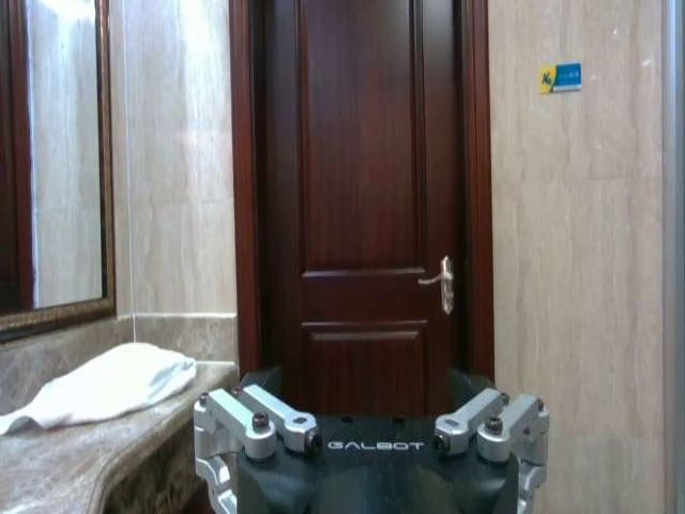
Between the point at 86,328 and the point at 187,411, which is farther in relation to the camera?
the point at 86,328

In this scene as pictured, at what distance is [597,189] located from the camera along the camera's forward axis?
1102 millimetres

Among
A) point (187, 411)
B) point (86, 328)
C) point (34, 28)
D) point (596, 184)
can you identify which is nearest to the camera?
point (187, 411)

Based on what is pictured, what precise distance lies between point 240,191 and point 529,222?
0.94 metres

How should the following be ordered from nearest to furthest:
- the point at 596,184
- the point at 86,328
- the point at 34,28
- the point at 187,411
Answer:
1. the point at 187,411
2. the point at 86,328
3. the point at 596,184
4. the point at 34,28

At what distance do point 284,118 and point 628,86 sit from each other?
3.693ft

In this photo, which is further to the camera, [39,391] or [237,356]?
[237,356]

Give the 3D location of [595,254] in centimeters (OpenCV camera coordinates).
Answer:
(77.8, -1.0, 110.1)

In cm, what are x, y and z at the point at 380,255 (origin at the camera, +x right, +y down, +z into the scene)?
(11.4, -0.9, 124.9)

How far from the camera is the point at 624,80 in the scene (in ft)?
3.60

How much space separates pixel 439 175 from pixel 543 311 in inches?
18.59

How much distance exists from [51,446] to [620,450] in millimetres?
1498

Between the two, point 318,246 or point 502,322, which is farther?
point 318,246

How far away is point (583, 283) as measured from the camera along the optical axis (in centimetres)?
110.2

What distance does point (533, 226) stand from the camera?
43.84 inches

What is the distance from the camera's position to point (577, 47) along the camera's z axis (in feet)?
3.63

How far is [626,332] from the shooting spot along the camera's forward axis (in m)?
1.09

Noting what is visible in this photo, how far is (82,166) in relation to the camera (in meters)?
1.23

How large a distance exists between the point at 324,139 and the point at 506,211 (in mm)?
644

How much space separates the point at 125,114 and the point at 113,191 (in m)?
0.25

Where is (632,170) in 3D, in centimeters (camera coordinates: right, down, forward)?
(88.7, -20.5, 109.6)

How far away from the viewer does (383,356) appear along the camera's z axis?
49.21 inches

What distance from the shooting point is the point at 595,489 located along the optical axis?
1094mm
